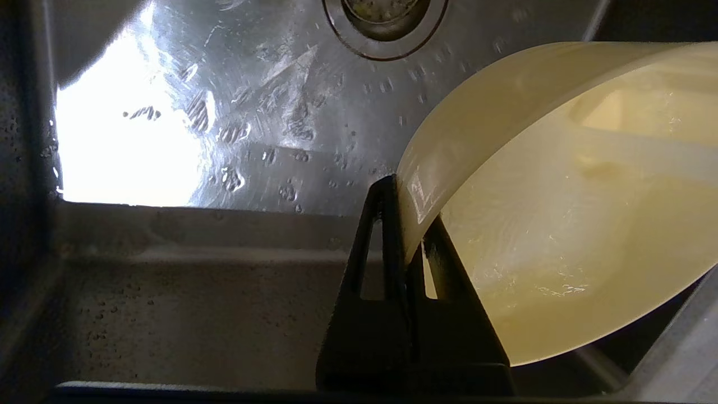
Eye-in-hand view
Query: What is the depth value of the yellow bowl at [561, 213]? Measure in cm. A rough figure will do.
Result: 16 cm
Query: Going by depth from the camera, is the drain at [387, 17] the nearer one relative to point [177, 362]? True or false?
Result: False
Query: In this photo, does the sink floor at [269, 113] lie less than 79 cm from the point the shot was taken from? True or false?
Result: True
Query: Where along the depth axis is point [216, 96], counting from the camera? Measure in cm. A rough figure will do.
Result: 31 cm
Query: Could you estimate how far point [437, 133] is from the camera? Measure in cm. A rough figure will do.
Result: 11 cm
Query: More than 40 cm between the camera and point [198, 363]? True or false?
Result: False
